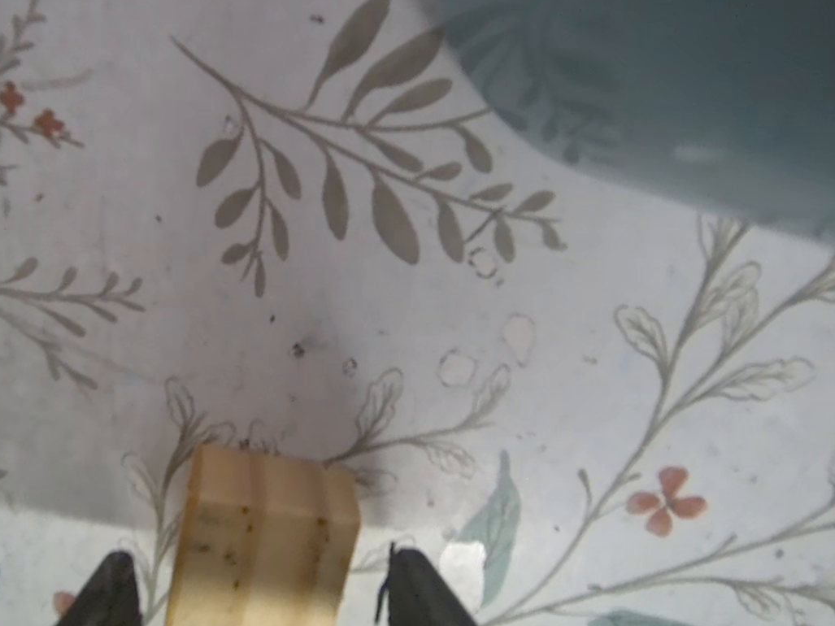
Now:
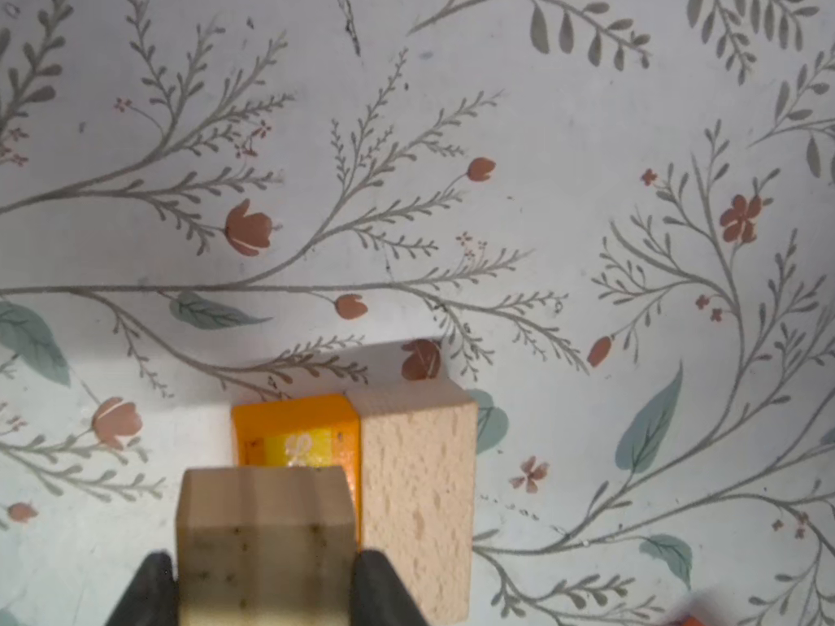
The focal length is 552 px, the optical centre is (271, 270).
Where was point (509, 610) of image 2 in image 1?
out of view
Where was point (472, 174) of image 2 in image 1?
out of view
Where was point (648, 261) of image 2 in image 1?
out of view
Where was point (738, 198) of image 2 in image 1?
out of view
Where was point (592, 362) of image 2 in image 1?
out of view
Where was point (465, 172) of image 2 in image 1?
out of view
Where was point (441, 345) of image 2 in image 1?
out of view
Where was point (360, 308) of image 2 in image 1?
out of view
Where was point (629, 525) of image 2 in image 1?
out of view
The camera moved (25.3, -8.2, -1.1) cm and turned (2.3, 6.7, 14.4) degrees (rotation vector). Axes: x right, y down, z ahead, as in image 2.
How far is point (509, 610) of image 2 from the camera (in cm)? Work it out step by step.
In image 1: out of view, so can't triangulate
Estimated depth ~ 16.7 cm
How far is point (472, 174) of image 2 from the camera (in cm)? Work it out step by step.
In image 1: out of view, so can't triangulate
Estimated depth ~ 13.5 cm
